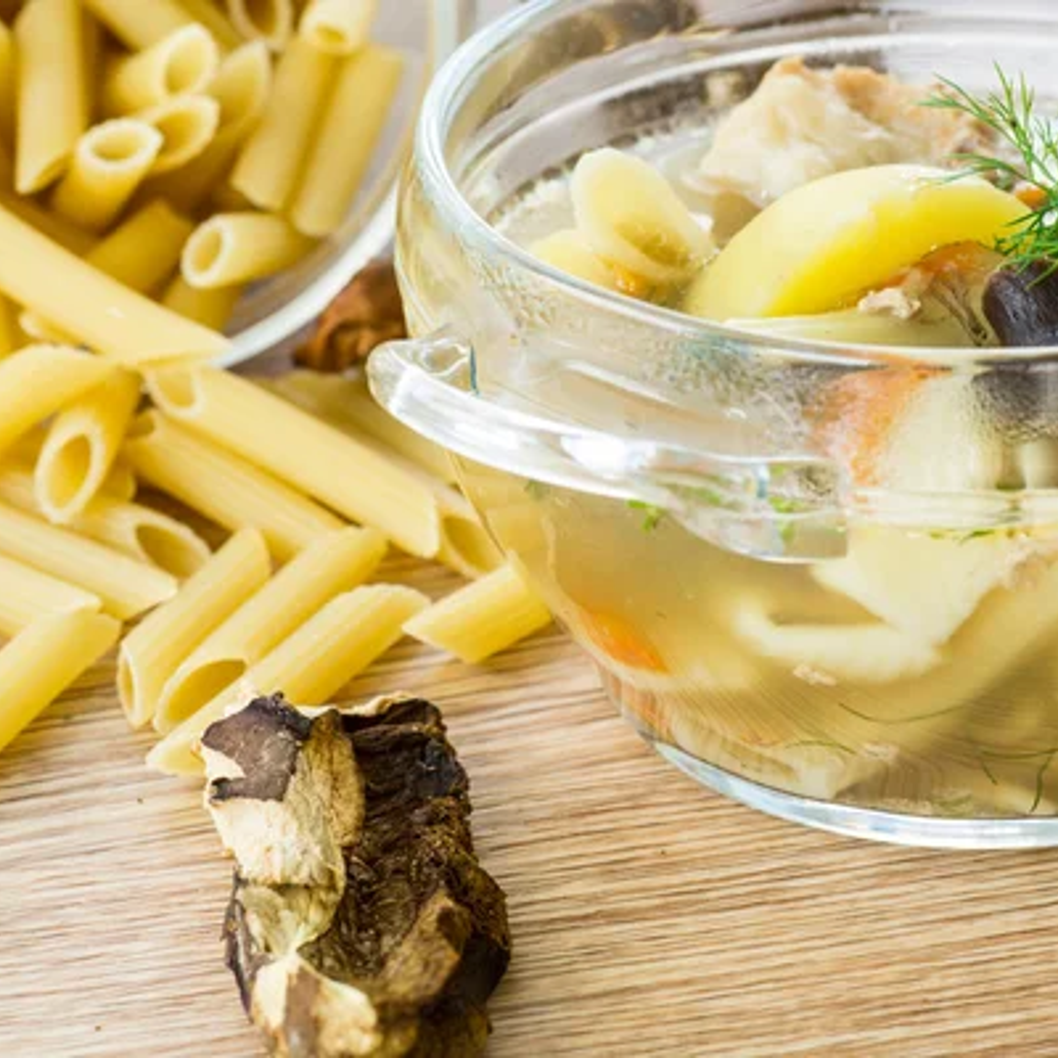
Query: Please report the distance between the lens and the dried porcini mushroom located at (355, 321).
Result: 49.3 centimetres
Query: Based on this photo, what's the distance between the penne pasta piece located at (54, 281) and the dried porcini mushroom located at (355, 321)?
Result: 5.3 centimetres
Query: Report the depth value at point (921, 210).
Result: 35.4 centimetres
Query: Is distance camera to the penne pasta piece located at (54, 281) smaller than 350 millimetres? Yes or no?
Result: no
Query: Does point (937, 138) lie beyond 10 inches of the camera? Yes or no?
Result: yes
